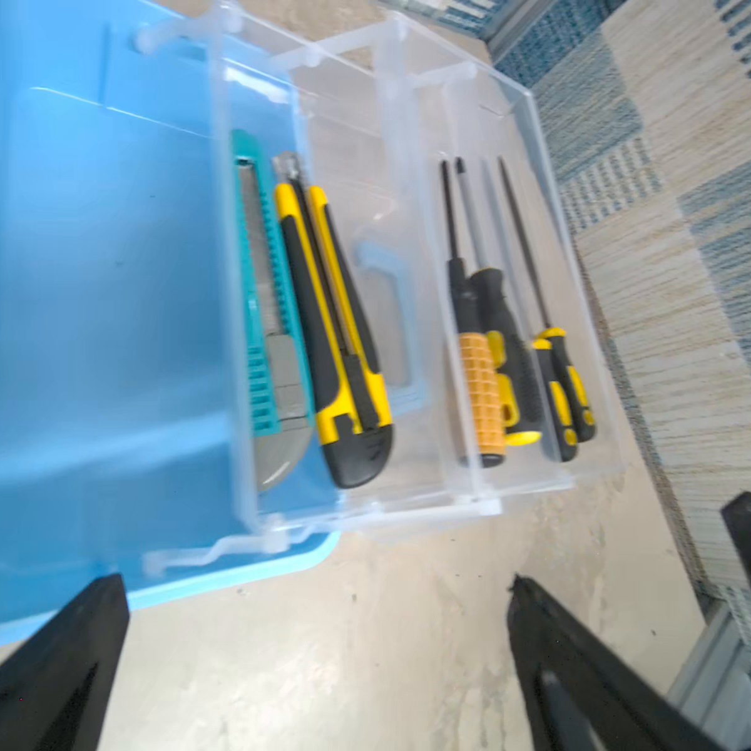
Q1. If the yellow-and-black utility knife near [335, 338] were turned to face the black-handled screwdriver near [507, 338], would it be facing to the right or left in the photo?
[a] left
[b] right
A1. b

Q2. For an observer opposite the camera and looking at it, does the yellow-and-black utility knife near [335, 338] appear to the right of the orange-handled screwdriver near [482, 390]?
[a] yes
[b] no
A2. a

Q3. If the gripper's shell got scuffed by the orange-handled screwdriver near [482, 390], which side, left or right in the camera's view, would the scuff least likely be on?
[a] right
[b] left
A3. b

Q4. If the arm must stay on the far side of the black-handled screwdriver near [507, 338] from the teal utility knife near [266, 311], which side of the black-handled screwdriver near [507, 338] should it be on, right or left?
[a] left
[b] right
A4. b

